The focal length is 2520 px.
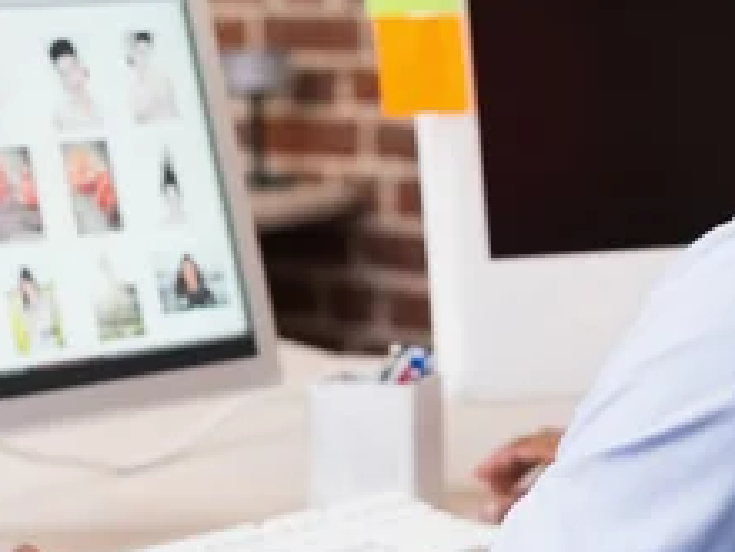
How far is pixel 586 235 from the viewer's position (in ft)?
6.99

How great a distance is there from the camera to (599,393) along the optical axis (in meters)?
1.03

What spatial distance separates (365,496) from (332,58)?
7.20 feet

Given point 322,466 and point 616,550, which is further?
point 322,466

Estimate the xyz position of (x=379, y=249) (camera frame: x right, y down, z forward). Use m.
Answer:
(0.02, -0.04, 4.02)

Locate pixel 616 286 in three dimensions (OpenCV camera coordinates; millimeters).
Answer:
(210, 8, 2134)

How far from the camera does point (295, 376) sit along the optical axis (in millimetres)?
2545

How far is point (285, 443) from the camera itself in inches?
87.3

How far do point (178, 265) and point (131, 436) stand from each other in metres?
0.38

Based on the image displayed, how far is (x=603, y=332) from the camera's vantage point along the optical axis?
6.96 ft

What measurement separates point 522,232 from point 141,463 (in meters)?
0.37

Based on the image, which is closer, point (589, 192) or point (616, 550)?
point (616, 550)

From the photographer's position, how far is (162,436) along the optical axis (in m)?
2.24

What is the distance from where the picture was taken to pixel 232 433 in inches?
88.9

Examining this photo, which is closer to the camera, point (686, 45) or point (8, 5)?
point (8, 5)

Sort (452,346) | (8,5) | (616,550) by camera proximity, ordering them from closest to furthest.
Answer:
(616,550) → (8,5) → (452,346)

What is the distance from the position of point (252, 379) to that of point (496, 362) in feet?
0.87

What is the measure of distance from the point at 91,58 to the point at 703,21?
57 cm

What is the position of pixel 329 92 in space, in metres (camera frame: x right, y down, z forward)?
(-0.06, -0.30, 4.05)

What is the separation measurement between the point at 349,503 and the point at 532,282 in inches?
13.0

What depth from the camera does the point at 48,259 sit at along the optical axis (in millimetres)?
1810

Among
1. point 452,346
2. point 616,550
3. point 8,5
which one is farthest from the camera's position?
point 452,346

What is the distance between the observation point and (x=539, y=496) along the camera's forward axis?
1.04 m
